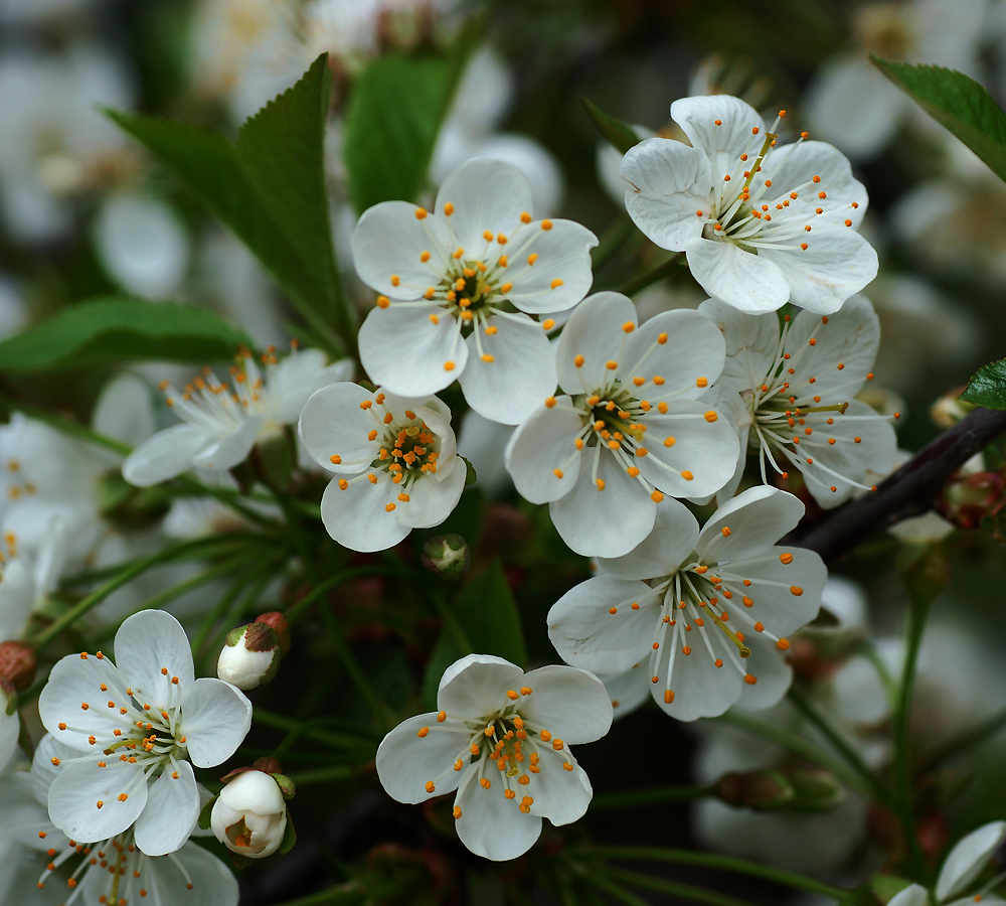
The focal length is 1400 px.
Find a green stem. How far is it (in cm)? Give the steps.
Position in the image: (903, 736)
Edge pixels: (911, 595), (913, 879)
Size in the image = sqrt((913 - 911)^2 + (879 - 595)^2) = 284 px
True size: about 3.1 cm
Depth = focal length * true size / size in the image = 1400 * 3.1 / 284 = 15.3 cm
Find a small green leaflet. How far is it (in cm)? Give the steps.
Position in the image: (479, 627)
Edge pixels: (425, 700), (509, 586)
Size in the image = sqrt((509 - 425)^2 + (700 - 586)^2) = 142 px
True size: about 1.4 cm
Depth = focal length * true size / size in the image = 1400 * 1.4 / 142 = 13.8 cm
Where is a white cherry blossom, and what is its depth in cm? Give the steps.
Position in the image: (698, 606)
Edge pixels: (563, 658), (819, 558)
Size in the image = sqrt((819 - 563)^2 + (658 - 558)^2) = 275 px
True size: about 2.6 cm
Depth = focal length * true size / size in the image = 1400 * 2.6 / 275 = 13.2 cm
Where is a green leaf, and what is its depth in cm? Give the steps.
Position in the image: (265, 191)
Edge pixels: (186, 123), (353, 340)
Size in the image = sqrt((353 - 186)^2 + (340 - 123)^2) = 274 px
True size: about 3.0 cm
Depth = focal length * true size / size in the image = 1400 * 3.0 / 274 = 15.3 cm
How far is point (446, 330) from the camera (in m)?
0.134
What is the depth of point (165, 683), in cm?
13.3
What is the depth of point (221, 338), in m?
0.156
